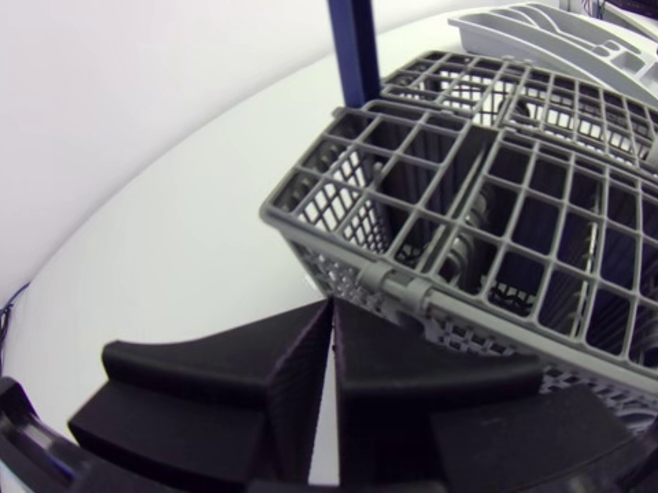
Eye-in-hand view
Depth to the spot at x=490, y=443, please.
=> 32 millimeters
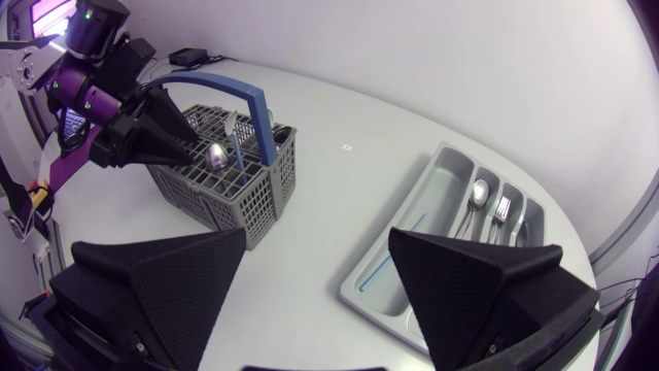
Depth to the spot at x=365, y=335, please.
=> 234 millimeters
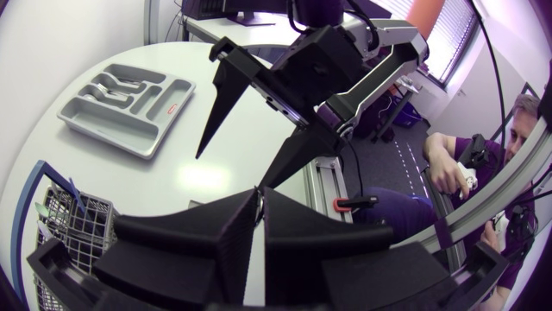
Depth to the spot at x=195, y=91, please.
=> 555 millimeters
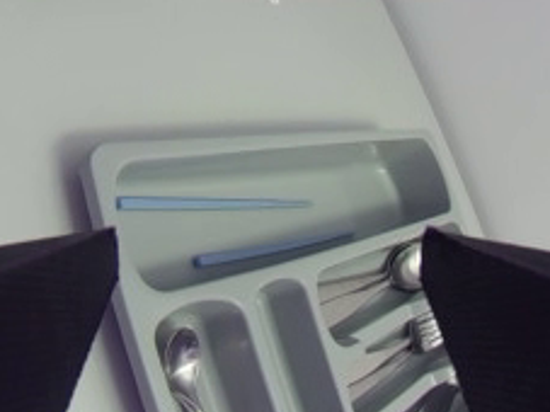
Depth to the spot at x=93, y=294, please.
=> 97 millimeters
